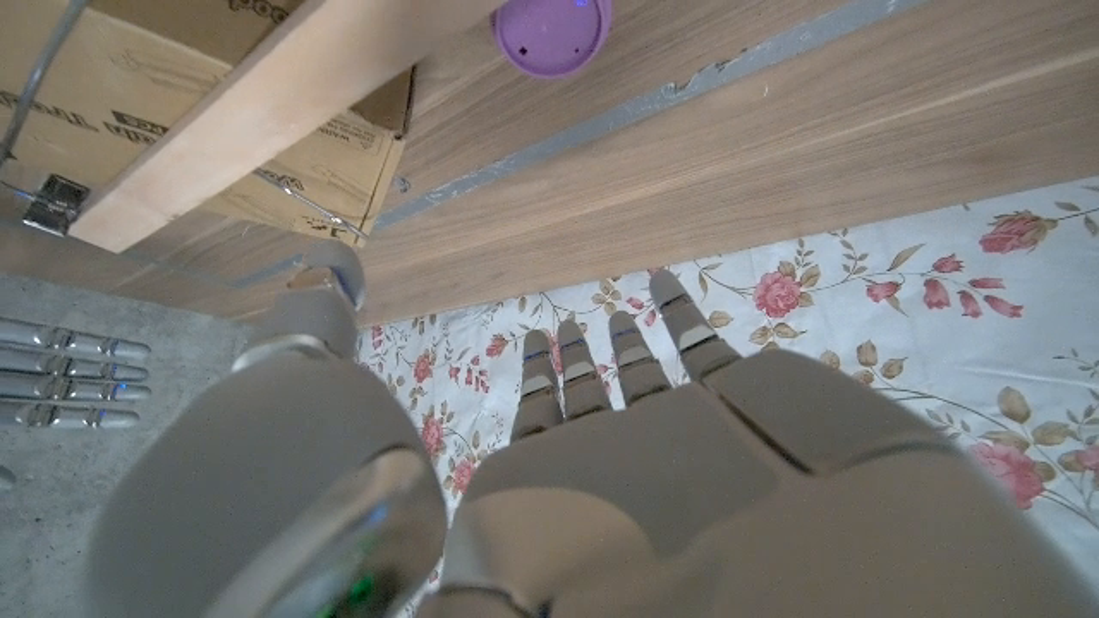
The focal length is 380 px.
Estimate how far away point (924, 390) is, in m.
0.355
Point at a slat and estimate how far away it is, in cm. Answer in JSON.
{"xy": [346, 43], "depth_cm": 12.5}
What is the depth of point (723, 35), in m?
0.214
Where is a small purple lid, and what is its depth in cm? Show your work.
Pixel: (552, 31)
Opposite edges: (497, 38), (605, 38)
Size in the image = 605 - 497 = 108 px
Physical size ≈ 4.9 cm
Distance = focal length * physical size / size in the image = 380 * 4.9 / 108 = 17.2 cm
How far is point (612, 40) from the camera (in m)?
0.217
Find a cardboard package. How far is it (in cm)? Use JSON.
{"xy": [150, 52], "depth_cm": 15.0}
